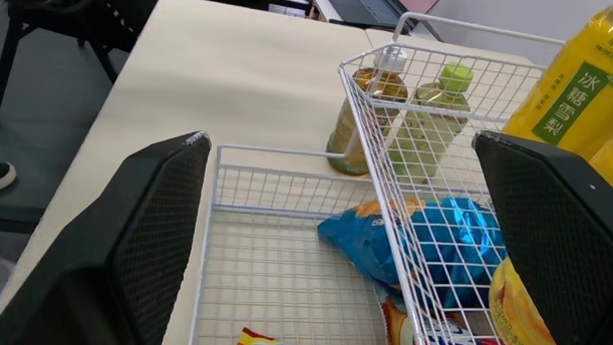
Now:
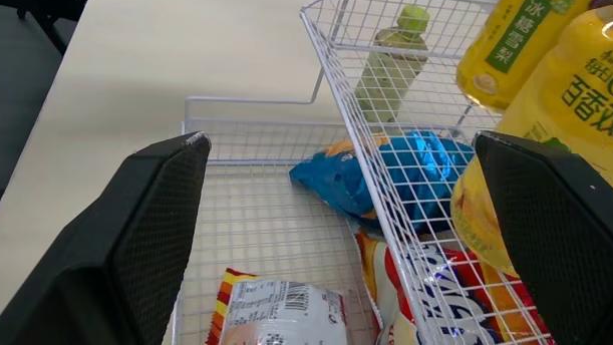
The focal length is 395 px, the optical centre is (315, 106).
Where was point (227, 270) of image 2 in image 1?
[244, 330]
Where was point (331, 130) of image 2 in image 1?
[362, 188]
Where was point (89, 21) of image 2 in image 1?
[139, 55]
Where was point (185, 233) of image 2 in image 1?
on the gripper
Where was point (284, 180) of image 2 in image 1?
[311, 234]
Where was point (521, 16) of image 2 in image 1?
[573, 88]
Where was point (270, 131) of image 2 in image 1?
[301, 181]
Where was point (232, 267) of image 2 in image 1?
[249, 327]
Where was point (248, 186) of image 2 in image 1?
[274, 237]
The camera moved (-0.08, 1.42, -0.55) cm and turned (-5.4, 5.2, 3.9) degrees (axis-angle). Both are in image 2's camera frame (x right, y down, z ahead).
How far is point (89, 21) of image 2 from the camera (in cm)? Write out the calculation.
In image 1: (139, 55)
Lens distortion: small
Corrected for the turn = (139, 55) rotated by (5.4, -5.2, -3.9) degrees = (86, 27)
Shift in y = 27 − 21 = 6 px, too small to triangulate
Estimated depth ≈ 50.0 cm
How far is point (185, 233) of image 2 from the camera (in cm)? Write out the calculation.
In image 1: it moves with the camera, so can't triangulate
Estimated depth ≈ 8.2 cm
